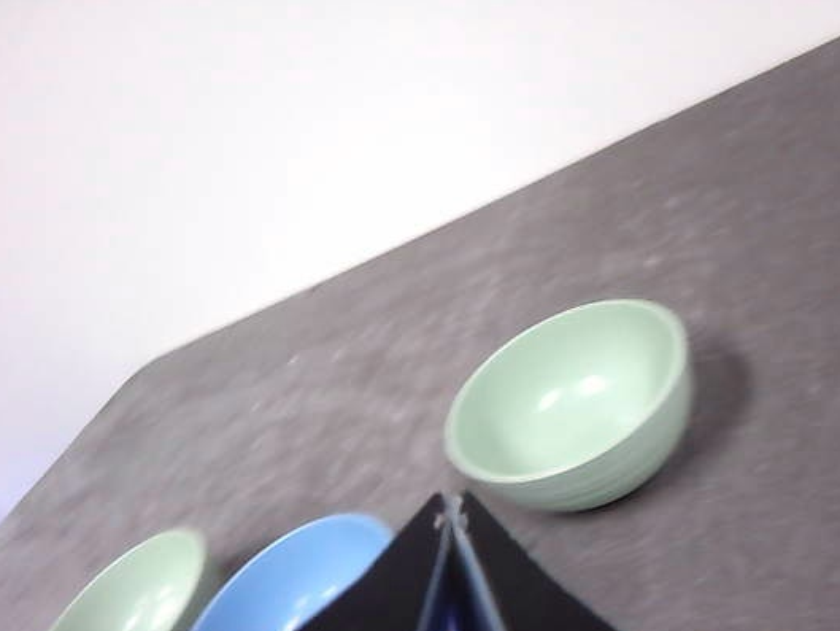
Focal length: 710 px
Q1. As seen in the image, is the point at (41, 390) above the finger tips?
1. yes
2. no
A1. 1.

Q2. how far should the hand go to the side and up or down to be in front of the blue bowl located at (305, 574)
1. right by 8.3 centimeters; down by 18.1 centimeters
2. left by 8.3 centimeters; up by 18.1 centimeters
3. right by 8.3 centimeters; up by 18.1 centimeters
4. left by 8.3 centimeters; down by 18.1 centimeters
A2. 4.

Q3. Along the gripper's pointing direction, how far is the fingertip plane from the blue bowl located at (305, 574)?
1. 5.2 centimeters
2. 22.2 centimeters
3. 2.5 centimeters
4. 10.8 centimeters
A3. 2.

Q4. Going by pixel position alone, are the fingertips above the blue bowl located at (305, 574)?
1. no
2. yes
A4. 2.

